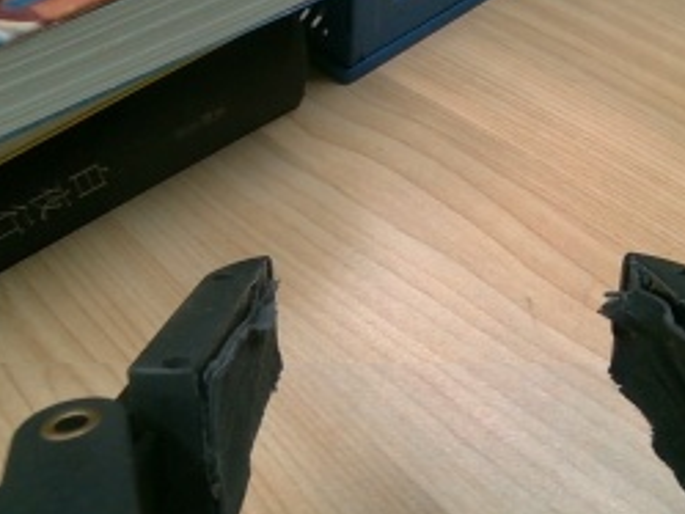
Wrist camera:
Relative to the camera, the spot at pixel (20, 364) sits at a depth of sixteen centimetres.
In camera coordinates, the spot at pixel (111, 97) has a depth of sixteen centimetres.
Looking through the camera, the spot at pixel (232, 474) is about seven centimetres away.
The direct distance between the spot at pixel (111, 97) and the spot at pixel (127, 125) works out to one centimetre.
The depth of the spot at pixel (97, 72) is fifteen centimetres.
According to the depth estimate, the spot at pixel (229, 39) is seventeen centimetres from the camera.
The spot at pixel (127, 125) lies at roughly seventeen centimetres from the camera.
